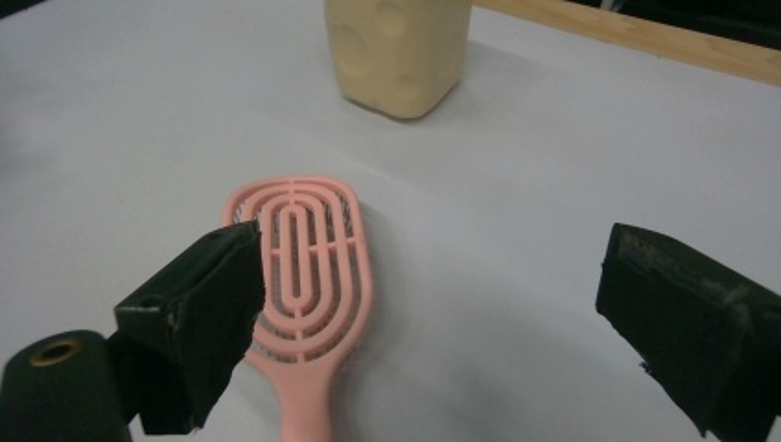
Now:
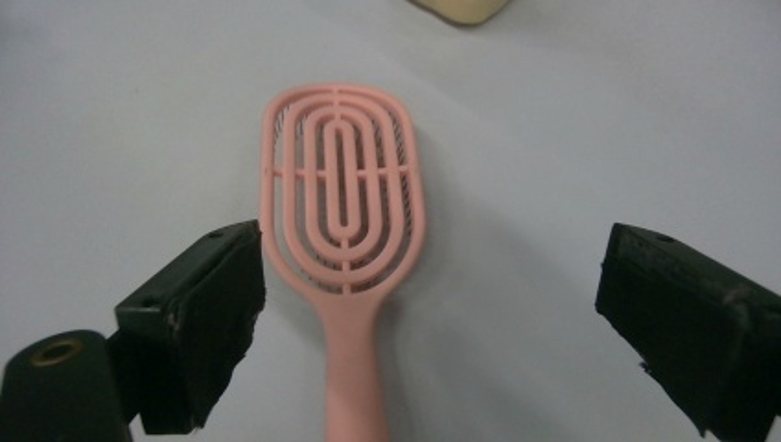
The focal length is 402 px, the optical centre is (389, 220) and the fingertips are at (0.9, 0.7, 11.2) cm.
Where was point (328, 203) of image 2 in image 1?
[282, 278]
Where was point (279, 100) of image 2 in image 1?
[238, 193]
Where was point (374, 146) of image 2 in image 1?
[325, 223]
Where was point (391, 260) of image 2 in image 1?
[343, 324]
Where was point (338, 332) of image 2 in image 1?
[293, 401]
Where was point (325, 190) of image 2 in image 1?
[279, 266]
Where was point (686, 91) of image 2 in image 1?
[613, 154]
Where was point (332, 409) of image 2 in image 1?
out of view
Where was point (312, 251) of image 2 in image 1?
[267, 324]
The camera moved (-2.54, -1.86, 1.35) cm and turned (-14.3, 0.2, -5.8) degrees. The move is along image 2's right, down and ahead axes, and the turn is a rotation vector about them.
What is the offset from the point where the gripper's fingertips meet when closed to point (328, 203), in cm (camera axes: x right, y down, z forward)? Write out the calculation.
Match in image 1: (282, 278)
Lens distortion: small
Without the rotation = (282, 278) rotated by (14.3, -0.2, 5.8) degrees = (280, 166)
Parallax in x = 280 − 328 = -48 px
Pixels from centre = 280 − 389 = -109 px
Depth = (focal length × move right − pixels from centre × move ahead) / parallax = (402 × (-2.54) − (-109) × 1.35) / (-48) = (-1021.08 − (-147.15)) / (-48) = -873.93 / (-48) = 18.2 cm
Right of the camera = (x − centre x) × depth / focal length = (328 − 389) × 18.2 / 402 = -2.8 cm
Down from the camera = (y − centre y) × depth / focal length = (203 − 220) × 18.2 / 402 = -0.8 cm
Offset = (right, down, depth) − fingertips = (-2.8, -0.8, 18.2) − (0.9, 0.7, 11.2) = (-3.7, -1.5, 7.0) cm
Between the fingers? no
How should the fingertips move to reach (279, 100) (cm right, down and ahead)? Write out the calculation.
Match in image 1: (238, 193)
Lens distortion: small
Without the rotation = (238, 193) rotated by (14.3, -0.2, 5.8) degrees = (237, 72)
Parallax in x = 237 − 279 = -42 px
Pixels from centre = 237 − 389 = -152 px
Depth = (focal length × move right − pixels from centre × move ahead) / parallax = (402 × (-2.54) − (-152) × 1.35) / (-42) = (-1021.08 − (-205.2)) / (-42) = -815.88 / (-42) = 19.4 cm
Right of the camera = (x − centre x) × depth / focal length = (279 − 389) × 19.4 / 402 = -5.3 cm
Down from the camera = (y − centre y) × depth / focal length = (100 − 220) × 19.4 / 402 = -5.8 cm
Offset = (right, down, depth) − fingertips = (-5.3, -5.8, 19.4) − (0.9, 0.7, 11.2) = (-6.2, -6.5, 8.2) cm
Between the fingers? no
